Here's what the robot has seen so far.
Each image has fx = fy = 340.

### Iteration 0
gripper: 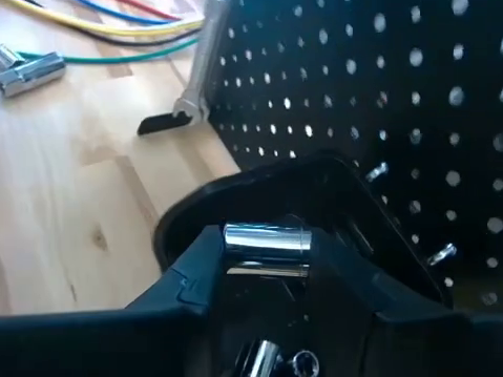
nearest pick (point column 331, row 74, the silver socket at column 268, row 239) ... the silver socket at column 268, row 239
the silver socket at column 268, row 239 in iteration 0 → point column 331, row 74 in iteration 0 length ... 12.7cm
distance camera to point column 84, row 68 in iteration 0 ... 34.4cm

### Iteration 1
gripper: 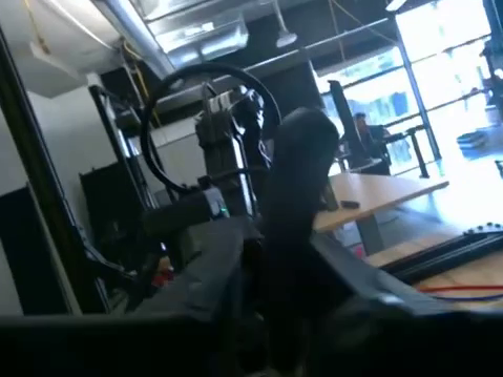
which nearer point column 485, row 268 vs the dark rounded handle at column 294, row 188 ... the dark rounded handle at column 294, row 188
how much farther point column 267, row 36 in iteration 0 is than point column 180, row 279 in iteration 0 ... 15.4cm
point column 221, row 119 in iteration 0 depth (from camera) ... 30.5cm
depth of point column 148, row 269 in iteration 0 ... 25.5cm
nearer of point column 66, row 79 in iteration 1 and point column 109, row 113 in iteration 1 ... point column 109, row 113 in iteration 1
